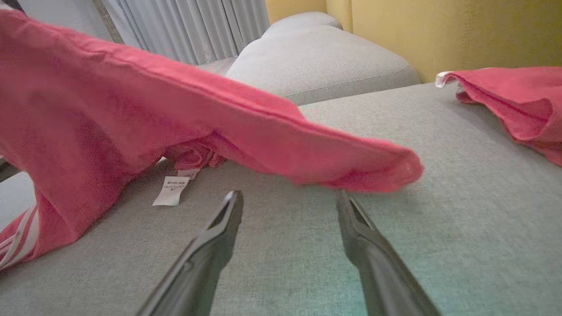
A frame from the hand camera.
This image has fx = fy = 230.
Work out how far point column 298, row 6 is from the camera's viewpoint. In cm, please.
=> 240.9 centimetres from the camera.
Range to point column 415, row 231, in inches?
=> Approximately 5.5 inches.
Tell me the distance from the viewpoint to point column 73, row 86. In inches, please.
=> 6.9 inches, roughly.
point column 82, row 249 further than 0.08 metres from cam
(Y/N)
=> Y
